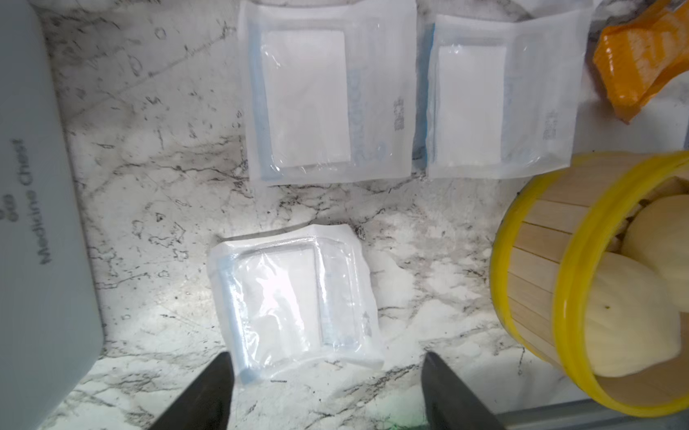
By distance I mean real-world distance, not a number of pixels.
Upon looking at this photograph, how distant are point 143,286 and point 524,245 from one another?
259 mm

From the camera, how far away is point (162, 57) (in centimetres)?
15.4

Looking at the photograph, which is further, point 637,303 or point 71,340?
point 637,303

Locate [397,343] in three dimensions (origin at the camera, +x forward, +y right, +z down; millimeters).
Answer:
(218, 41, 93)

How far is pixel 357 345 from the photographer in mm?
209

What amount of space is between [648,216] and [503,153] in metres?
0.11

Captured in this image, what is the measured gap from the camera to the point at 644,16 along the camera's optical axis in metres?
0.21

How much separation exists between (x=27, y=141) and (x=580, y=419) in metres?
0.45

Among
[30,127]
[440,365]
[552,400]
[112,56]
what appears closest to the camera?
[440,365]

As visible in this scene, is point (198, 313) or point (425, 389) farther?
point (198, 313)

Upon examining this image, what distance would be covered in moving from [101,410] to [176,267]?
0.11 metres

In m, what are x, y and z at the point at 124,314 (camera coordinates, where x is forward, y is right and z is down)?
(0.171, -0.144, 0.060)

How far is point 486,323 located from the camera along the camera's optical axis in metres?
0.23

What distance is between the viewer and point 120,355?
0.572 ft

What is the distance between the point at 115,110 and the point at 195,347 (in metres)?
0.15

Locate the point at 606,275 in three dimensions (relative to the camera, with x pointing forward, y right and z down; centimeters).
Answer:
(18.0, 16.3, 3.5)

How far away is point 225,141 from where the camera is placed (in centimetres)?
16.8

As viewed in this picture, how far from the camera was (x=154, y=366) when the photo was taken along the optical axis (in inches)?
7.09

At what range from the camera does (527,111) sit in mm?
204

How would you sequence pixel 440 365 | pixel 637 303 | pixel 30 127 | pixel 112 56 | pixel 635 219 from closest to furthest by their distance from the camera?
pixel 440 365
pixel 30 127
pixel 112 56
pixel 637 303
pixel 635 219

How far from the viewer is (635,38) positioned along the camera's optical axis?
0.20 m

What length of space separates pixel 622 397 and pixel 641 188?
127mm

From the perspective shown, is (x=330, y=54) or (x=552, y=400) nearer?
(x=330, y=54)
